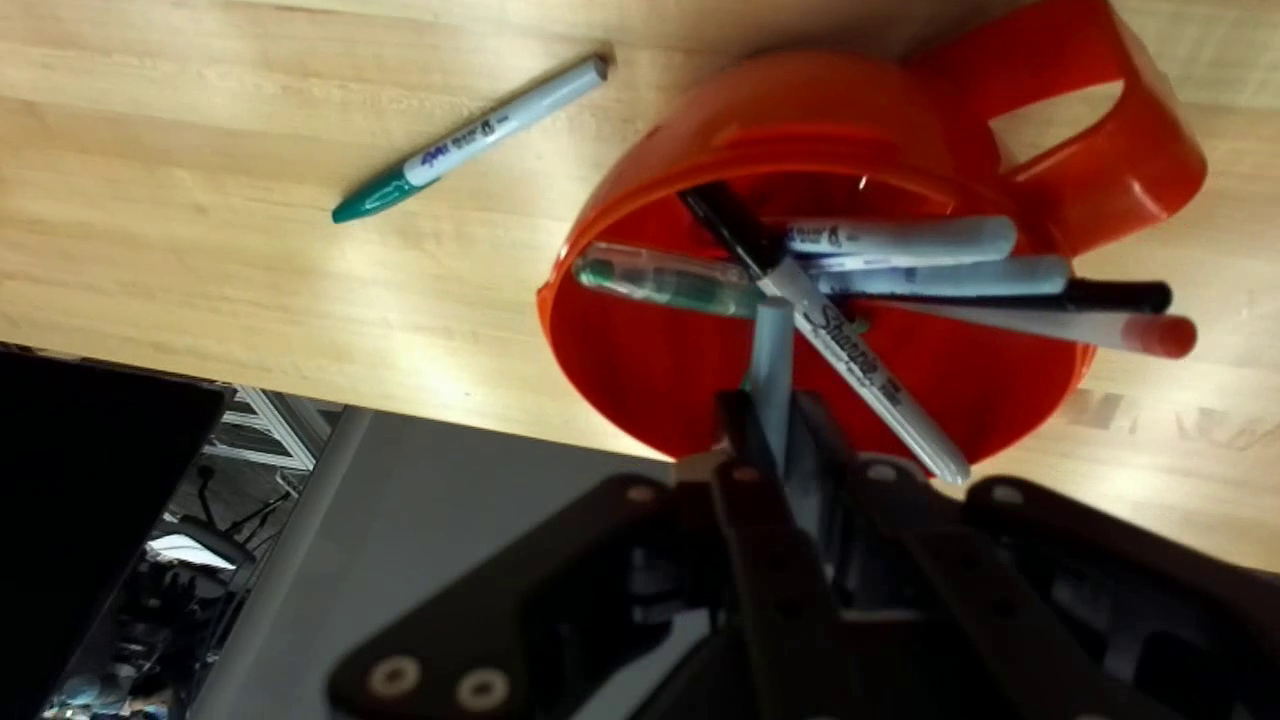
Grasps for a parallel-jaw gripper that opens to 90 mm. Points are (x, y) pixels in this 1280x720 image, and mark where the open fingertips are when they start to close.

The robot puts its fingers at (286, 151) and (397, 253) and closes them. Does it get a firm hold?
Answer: No

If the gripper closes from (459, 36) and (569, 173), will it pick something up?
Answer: Yes

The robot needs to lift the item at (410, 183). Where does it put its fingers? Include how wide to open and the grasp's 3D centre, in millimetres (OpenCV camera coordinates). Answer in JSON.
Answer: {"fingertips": [[418, 110], [483, 179]], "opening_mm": 32, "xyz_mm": [-67, -76, 260]}

